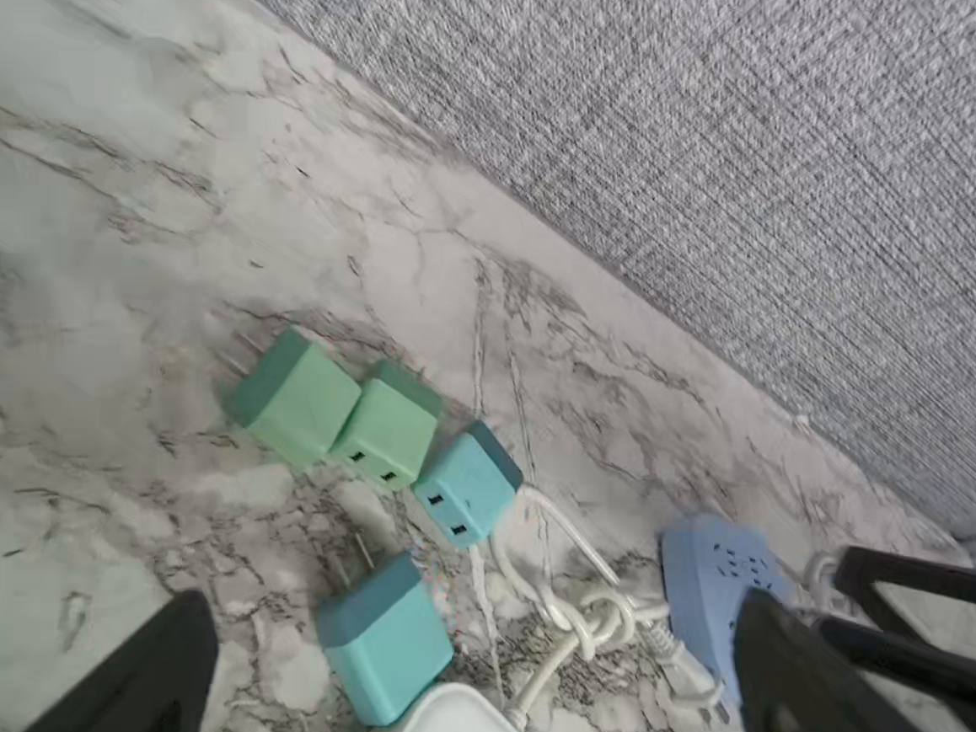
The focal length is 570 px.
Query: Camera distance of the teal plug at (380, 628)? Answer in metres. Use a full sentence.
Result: The camera is separated from the teal plug at (380, 628) by 0.217 m.
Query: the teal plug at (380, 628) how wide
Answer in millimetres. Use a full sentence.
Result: The span of the teal plug at (380, 628) from edge to edge is 44 mm.
